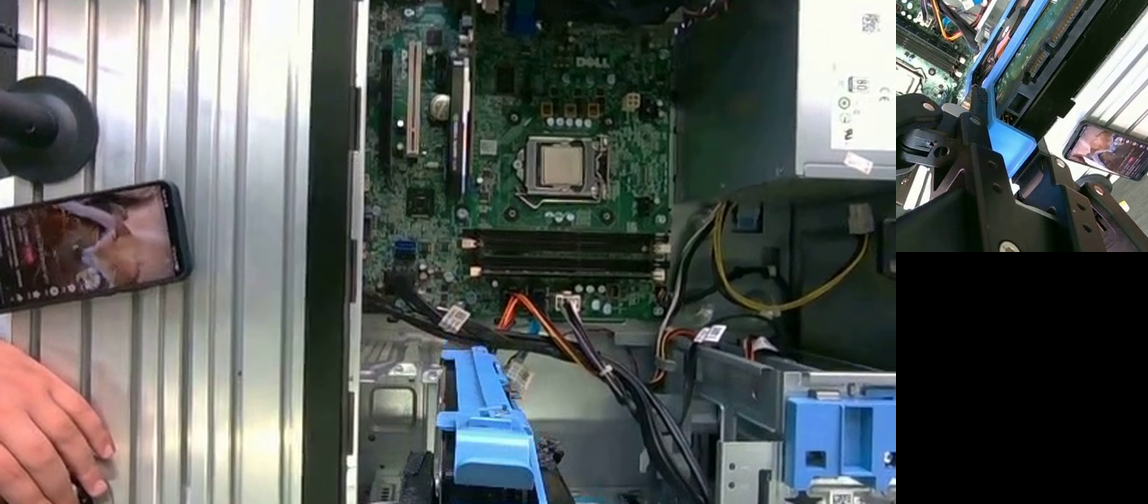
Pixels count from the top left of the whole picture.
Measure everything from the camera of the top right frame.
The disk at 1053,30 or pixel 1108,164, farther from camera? Pixel 1108,164, it's more distant.
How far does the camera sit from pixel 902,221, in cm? I'd say 6.2 cm.
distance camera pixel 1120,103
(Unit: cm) I'd estimate 48.3 cm.
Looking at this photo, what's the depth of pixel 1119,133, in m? Its depth is about 0.498 m.
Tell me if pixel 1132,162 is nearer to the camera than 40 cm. no
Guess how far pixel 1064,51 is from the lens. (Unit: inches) It's 4.7 in away.
